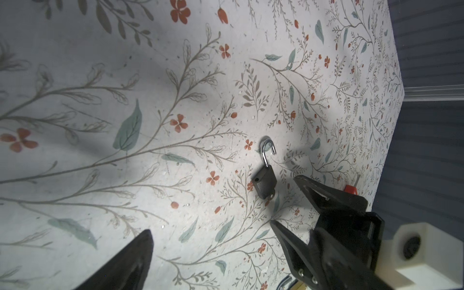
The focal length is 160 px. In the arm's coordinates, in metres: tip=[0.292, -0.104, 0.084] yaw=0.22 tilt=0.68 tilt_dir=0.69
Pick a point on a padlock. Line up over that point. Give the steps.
Padlock: pixel (264, 180)
Where the gripper would land: (184, 192)
Error right in the picture ≈ 0.097 m
Error up in the picture ≈ -0.008 m, after correcting for the viewing angle (in raw pixels, the point is above the landing spot)
Picture right, in the arm's axes = (cos(yaw), sin(yaw)) = (cos(0.22), sin(0.22)) = (0.976, 0.218)
Picture up, in the arm's axes = (-sin(yaw), cos(yaw)) = (-0.218, 0.976)
Move = error right * picture right + error up * picture up = 0.097 * (0.976, 0.218) + (-0.008) * (-0.218, 0.976) = (0.096, 0.013) m
Target = tip + move = (0.292, -0.104) + (0.096, 0.013) = (0.388, -0.091) m
Length of the move = sqrt(0.096^2 + 0.013^2) = 0.097 m
Lined up to begin with (within 0.02 m)? 0.097 >= 0.02, so no
